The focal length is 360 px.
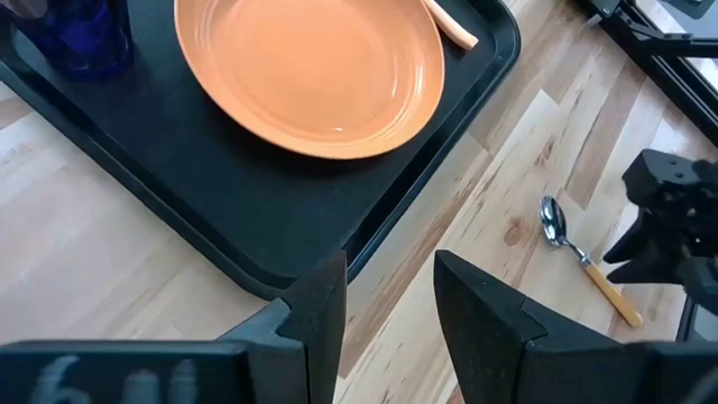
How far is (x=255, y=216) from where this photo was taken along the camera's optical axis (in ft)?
0.978

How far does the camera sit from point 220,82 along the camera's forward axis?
11.83 inches

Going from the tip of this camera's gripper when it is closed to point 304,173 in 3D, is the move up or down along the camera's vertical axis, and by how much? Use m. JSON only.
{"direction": "up", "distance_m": 0.048}

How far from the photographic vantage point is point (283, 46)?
0.345 m

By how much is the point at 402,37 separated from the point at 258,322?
385 mm

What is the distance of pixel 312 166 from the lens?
0.327 meters

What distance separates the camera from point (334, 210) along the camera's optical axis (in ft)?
1.063

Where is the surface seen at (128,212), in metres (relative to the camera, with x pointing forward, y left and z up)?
(0.266, 0.172, -0.005)

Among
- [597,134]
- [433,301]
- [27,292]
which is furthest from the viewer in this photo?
[597,134]

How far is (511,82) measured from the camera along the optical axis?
0.454 meters

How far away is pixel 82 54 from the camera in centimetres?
25.8

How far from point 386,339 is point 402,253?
0.254 ft

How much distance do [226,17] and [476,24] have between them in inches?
11.95

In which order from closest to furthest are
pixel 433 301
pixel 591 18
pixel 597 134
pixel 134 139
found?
pixel 134 139 → pixel 433 301 → pixel 597 134 → pixel 591 18

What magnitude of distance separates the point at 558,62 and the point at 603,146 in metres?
0.131

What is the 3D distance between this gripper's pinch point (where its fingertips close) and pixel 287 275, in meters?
0.201

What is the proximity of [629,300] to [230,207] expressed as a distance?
18.10 inches

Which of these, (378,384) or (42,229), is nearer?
(42,229)

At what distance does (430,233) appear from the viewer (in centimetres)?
35.4

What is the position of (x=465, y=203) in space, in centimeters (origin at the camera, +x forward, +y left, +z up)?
(37.9, -10.8, 0.2)

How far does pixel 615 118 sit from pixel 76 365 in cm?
63.4

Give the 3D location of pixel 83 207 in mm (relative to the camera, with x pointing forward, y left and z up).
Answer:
(257, 199, -1)

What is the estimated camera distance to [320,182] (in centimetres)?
32.6

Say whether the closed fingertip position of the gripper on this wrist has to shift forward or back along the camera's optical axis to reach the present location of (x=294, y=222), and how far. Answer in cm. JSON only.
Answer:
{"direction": "forward", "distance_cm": 19.8}

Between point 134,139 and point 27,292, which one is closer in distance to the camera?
point 27,292

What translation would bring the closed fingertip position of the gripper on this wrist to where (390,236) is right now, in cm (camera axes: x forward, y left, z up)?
(22.9, -1.7, -0.9)

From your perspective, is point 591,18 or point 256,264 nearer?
point 256,264
